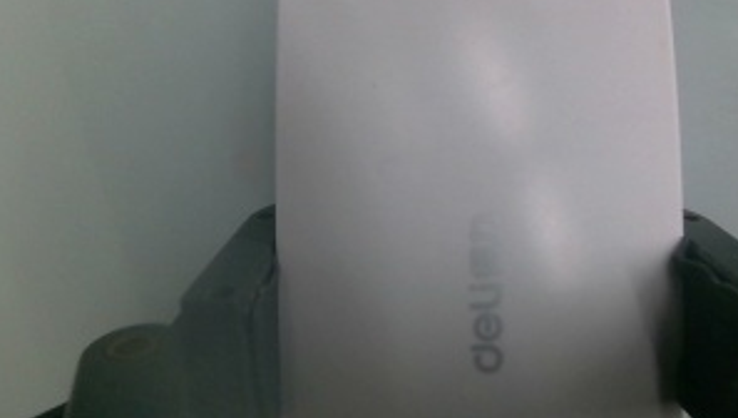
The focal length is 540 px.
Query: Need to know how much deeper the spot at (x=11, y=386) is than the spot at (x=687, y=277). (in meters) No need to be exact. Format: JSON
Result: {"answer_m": 0.06}
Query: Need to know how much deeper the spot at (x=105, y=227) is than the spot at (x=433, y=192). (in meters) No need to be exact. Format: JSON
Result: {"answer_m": 0.06}
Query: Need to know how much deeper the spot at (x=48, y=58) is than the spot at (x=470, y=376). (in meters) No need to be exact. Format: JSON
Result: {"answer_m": 0.06}
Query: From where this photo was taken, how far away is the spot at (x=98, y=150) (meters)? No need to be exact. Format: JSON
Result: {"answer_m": 0.14}
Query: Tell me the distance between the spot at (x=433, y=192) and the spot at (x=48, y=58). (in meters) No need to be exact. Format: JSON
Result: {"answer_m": 0.12}
